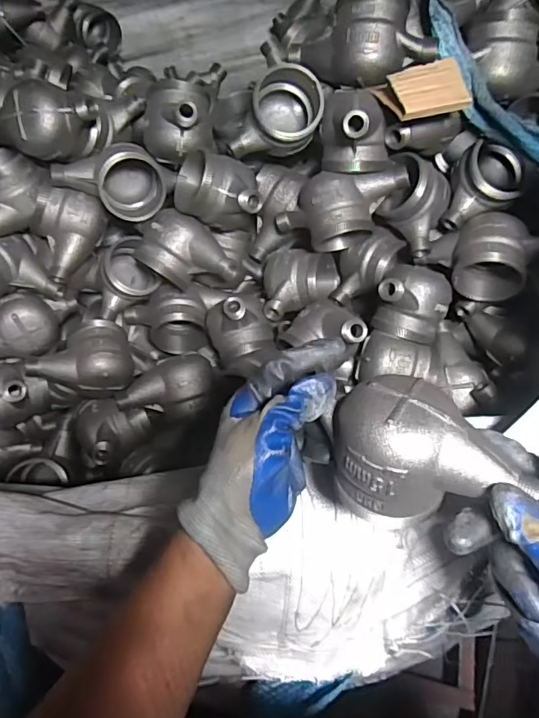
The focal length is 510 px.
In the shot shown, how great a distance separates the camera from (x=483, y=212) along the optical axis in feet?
1.92

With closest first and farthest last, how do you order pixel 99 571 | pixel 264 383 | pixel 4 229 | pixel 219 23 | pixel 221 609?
pixel 221 609 < pixel 264 383 < pixel 99 571 < pixel 4 229 < pixel 219 23

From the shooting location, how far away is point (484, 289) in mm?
596

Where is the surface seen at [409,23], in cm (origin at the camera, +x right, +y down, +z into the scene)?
(15.6, -37.3, 56.2)

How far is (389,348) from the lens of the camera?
0.59 m

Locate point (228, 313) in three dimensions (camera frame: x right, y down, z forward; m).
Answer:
(-0.048, -0.054, 0.597)

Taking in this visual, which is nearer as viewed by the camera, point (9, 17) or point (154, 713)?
point (154, 713)

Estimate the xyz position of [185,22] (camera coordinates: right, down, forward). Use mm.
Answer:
(-171, -681, 1023)

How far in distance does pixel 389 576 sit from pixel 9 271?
55.2 centimetres

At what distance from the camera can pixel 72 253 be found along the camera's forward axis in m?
0.64

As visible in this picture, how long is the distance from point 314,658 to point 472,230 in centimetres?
47.0

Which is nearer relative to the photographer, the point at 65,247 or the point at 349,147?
the point at 349,147

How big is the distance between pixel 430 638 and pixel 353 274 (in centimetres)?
41.5

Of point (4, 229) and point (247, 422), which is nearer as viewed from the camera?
point (247, 422)

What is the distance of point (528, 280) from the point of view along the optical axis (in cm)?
58.4

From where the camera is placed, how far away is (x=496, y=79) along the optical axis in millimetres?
558

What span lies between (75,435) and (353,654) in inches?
16.82

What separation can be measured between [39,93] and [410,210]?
0.43 meters

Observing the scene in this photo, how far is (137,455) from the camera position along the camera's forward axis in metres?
0.63

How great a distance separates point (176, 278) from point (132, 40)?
693 mm

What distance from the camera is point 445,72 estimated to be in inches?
19.74

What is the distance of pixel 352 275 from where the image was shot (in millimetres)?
654

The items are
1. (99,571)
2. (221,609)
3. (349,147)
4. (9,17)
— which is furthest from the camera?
(9,17)
